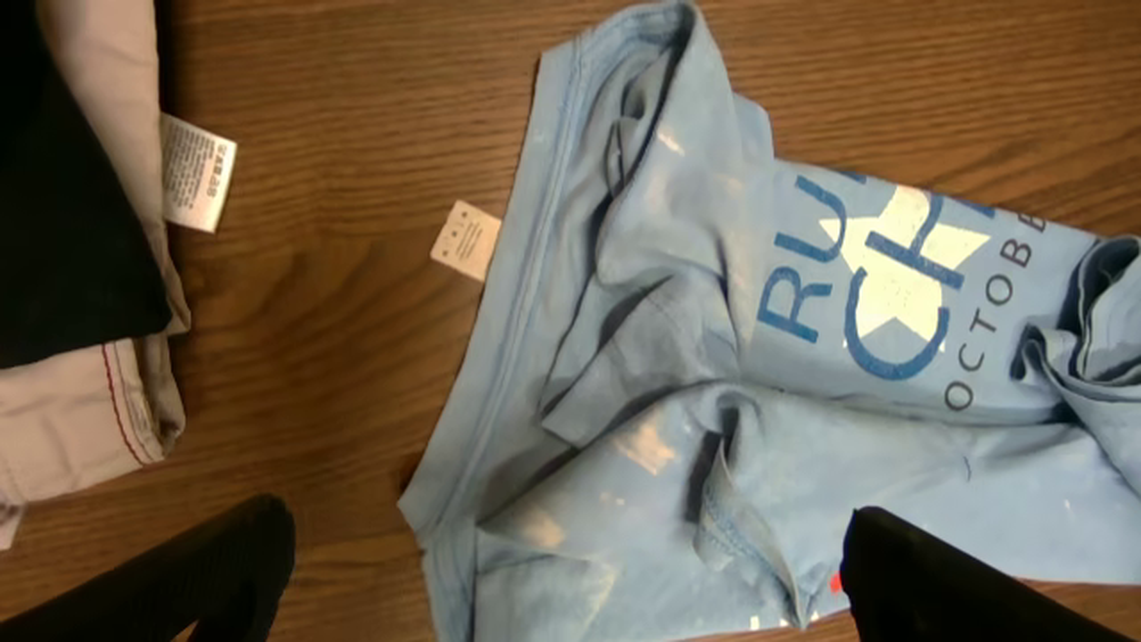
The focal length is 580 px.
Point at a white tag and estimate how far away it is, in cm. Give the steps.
Position in the image: (200, 152)
Edges: (176, 224), (200, 128)
Apparent size = sqrt((200 - 176)^2 + (224 - 128)^2) = 99 px
Physical size: about 3.7 cm
Depth = focal length * physical size / apparent size = 580 * 3.7 / 99 = 21.7 cm
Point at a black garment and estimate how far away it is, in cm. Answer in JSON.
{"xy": [81, 279], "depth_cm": 15.6}
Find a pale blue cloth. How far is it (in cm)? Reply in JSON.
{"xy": [790, 341], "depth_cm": 26.1}
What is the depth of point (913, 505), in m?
0.256
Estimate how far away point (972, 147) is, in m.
0.268
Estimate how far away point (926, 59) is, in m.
0.261
